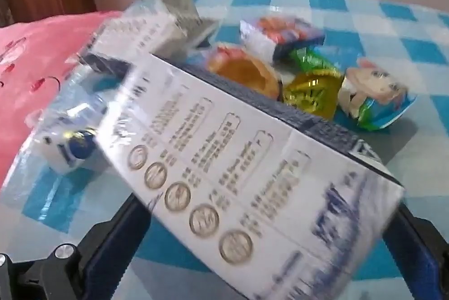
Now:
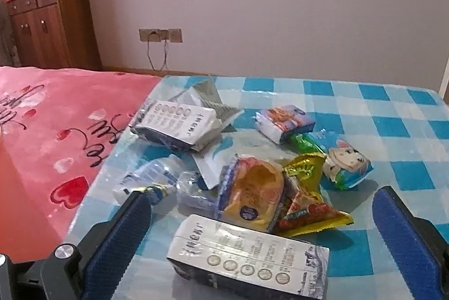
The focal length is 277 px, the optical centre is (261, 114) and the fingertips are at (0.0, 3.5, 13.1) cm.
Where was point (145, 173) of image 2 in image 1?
[81, 113]
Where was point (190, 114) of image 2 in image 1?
[145, 27]
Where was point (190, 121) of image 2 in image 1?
[143, 35]
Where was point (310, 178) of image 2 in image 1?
[319, 110]
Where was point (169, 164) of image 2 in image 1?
[111, 97]
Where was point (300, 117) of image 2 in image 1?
[303, 28]
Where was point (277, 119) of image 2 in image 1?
[270, 28]
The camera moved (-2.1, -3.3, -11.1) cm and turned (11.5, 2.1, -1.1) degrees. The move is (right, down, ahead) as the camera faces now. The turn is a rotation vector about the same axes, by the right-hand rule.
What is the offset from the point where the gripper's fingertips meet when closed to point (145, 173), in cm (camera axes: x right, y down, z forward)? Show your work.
Same point in image 1: (81, 113)
Lens distortion: too large to triangulate
Depth by eye ≈ 29.2 cm
Right of the camera ≈ -13.1 cm
Down from the camera ≈ 6.7 cm
Offset = (right, down, depth) - fingertips = (-13.1, 6.7, 29.2) - (0.0, 3.5, 13.1) = (-13.1, 3.2, 16.1) cm
Would the fingertips close on that exact spot? no
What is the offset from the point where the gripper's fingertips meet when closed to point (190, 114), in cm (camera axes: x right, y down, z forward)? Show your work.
Same point in image 1: (145, 27)
Lens distortion: too large to triangulate
Depth by eye ≈ 33.9 cm
Right of the camera = (x - centre x) × depth / focal length = (190 - 261) × 33.9 / 277 = -8.7 cm
Down from the camera = (y - centre y) × depth / focal length = (114 - 114) × 33.9 / 277 = 0.0 cm
Offset = (right, down, depth) - fingertips = (-8.7, 0.0, 33.9) - (0.0, 3.5, 13.1) = (-8.7, -3.5, 20.8) cm
Would the fingertips close on that exact spot? no
